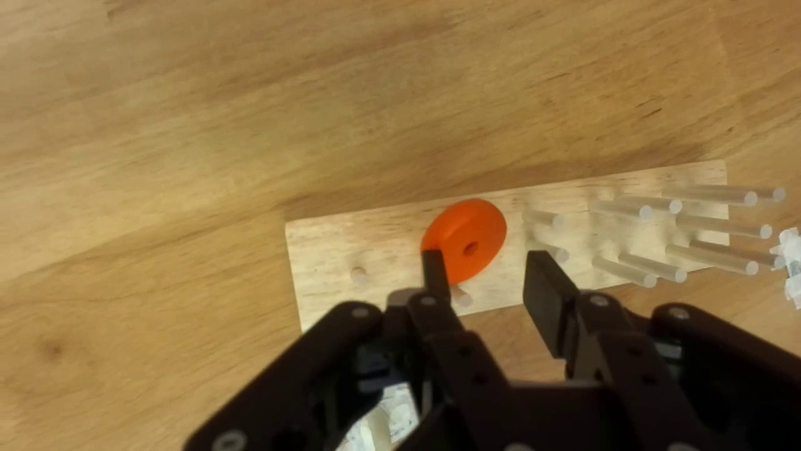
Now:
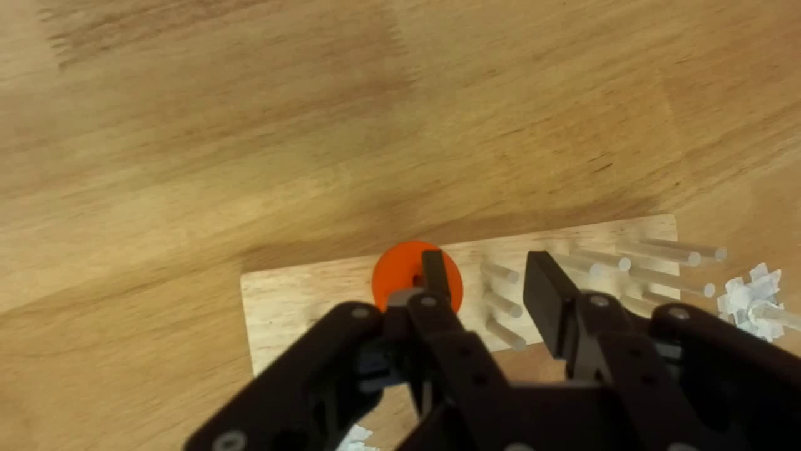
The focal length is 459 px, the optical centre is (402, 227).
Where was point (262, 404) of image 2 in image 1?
on the gripper
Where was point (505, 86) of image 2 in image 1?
[550, 27]
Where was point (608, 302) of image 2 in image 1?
on the gripper
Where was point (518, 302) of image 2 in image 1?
[564, 247]
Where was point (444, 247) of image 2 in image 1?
[487, 194]
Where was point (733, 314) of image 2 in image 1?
[787, 266]
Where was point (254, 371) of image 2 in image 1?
[304, 316]
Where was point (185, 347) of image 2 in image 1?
[237, 294]
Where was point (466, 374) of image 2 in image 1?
on the gripper
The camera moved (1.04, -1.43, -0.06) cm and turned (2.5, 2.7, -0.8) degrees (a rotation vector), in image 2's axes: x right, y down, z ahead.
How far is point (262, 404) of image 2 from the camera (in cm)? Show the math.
Match in image 1: it moves with the camera, so can't triangulate
Estimated depth ≈ 8.7 cm
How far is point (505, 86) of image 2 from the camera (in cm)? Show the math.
Match in image 1: (550, 27)
Lens distortion: small
Without the rotation = (550, 27) rotated by (-2.5, -2.7, 0.8) degrees = (527, 55)
Disparity in y = 55 - 86 = -31 px
Pixels from centre = 55 - 227 = -172 px
Depth = (focal length * move down - pixels from centre * move ahead) / disparity = (459 * (-1.43) - (-172) * (-0.06)) / (-31) = (-656.37 - 10.32) / (-31) = -666.69 / (-31) = 21.5 cm
